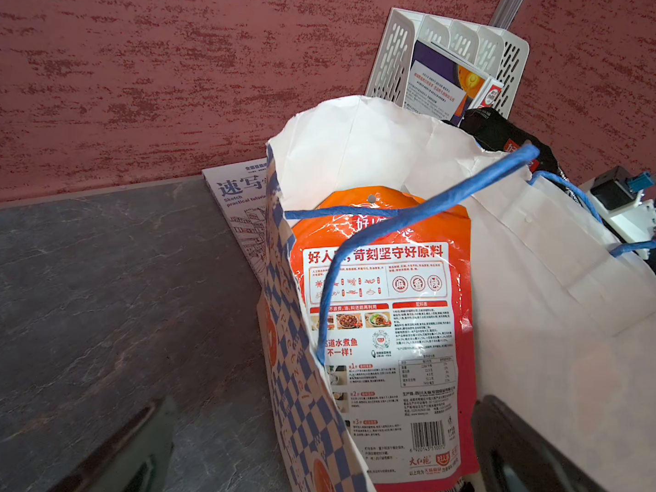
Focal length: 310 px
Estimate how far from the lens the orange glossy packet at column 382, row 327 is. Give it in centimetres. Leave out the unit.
31.0
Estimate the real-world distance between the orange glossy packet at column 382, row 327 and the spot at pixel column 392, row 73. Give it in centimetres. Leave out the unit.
49.3
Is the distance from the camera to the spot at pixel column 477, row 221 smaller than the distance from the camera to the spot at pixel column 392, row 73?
yes
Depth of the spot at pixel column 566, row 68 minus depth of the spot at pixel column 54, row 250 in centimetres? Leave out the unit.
23.9
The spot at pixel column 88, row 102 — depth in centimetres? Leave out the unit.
42.1
